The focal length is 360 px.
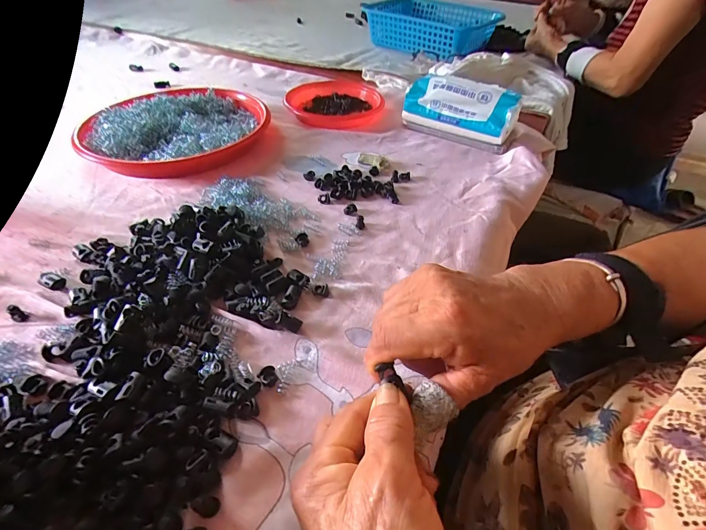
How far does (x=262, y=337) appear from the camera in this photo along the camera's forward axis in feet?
0.921

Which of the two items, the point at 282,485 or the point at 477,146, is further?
the point at 477,146

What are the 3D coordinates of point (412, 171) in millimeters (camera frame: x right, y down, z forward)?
(80, -125, 476)

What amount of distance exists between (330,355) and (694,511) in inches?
7.87

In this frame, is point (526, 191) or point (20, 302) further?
point (526, 191)

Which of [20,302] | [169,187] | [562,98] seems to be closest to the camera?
[20,302]

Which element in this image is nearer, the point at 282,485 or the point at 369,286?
the point at 282,485

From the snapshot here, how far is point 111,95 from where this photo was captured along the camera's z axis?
65.3cm

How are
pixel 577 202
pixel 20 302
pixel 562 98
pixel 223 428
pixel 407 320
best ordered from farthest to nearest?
pixel 577 202 > pixel 562 98 > pixel 20 302 > pixel 223 428 > pixel 407 320

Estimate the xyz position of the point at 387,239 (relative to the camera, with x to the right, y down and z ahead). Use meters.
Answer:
(0.036, -0.027, 0.374)

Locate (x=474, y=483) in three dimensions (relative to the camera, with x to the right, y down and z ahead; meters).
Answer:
(0.086, 0.154, 0.251)

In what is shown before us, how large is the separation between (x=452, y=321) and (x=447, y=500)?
0.165 meters

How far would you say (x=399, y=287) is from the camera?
25.3 cm

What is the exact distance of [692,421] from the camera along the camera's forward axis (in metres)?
0.165

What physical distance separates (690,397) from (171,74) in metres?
0.896

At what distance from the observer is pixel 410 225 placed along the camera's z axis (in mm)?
391

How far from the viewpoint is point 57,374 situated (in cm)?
25.5

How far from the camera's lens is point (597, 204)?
928mm

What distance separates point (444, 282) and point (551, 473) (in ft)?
0.389

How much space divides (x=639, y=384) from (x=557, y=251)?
3.191 ft

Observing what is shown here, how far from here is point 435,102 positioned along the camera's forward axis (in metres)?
0.551

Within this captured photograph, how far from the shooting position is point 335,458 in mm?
169

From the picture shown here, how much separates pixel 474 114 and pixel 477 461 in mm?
466
